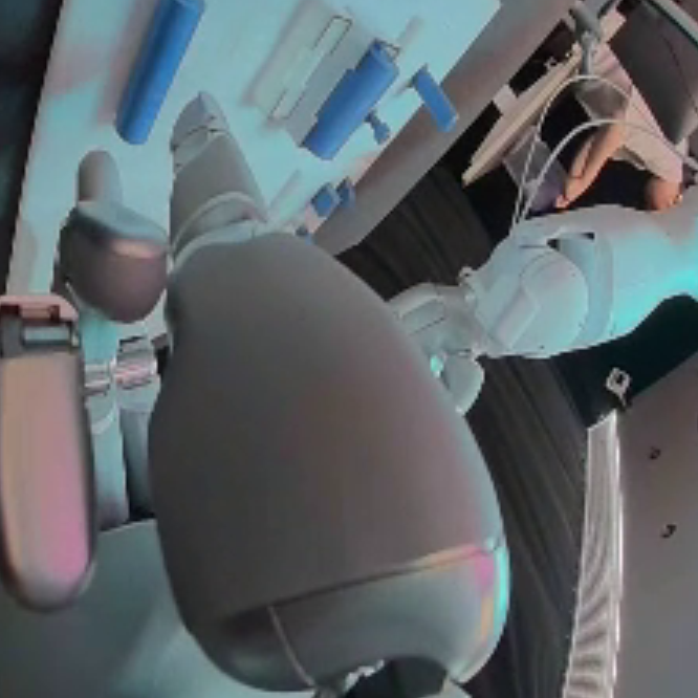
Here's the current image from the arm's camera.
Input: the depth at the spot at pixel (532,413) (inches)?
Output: 94.0
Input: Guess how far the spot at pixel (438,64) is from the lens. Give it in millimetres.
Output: 335
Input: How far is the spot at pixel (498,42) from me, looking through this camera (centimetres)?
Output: 44.8
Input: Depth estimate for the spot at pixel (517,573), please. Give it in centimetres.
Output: 174.2
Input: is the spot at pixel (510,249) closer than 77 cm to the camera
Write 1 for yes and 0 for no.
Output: 1
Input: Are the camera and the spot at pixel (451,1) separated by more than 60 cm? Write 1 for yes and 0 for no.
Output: 0
